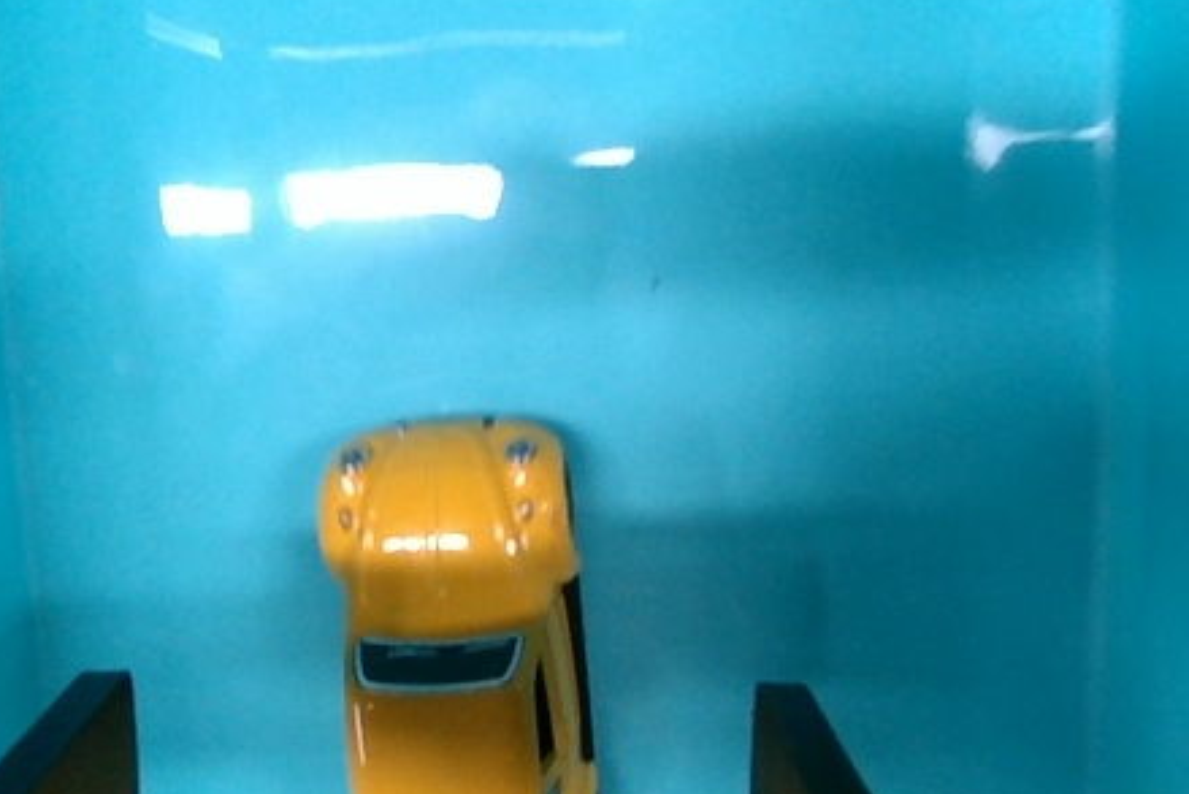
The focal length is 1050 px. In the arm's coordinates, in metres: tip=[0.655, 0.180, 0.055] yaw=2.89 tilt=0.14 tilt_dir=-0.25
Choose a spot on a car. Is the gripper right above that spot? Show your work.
Car: pixel (445, 535)
Where the gripper would land: (466, 694)
Offset right in the picture ≈ -0.006 m
Offset up in the picture ≈ 0.025 m
Picture right, in the arm's axes = (cos(yaw), sin(yaw)) = (cos(2.89), sin(2.89)) = (-0.969, 0.249)
Picture up, in the arm's axes = (-sin(yaw), cos(yaw)) = (-0.249, -0.969)
Move = offset right · picture right + offset up · picture up = -0.006 · (-0.969, 0.249) + 0.025 · (-0.249, -0.969) = (0.000, -0.026) m
Target = tip + move = (0.655, 0.180) + (0.000, -0.026) = (0.655, 0.154) m
Distance to move = √(0.000² + (-0.026)²) = 0.026 m
Lined up (within 0.02 m)? 0.026 ≥ 0.02, so no
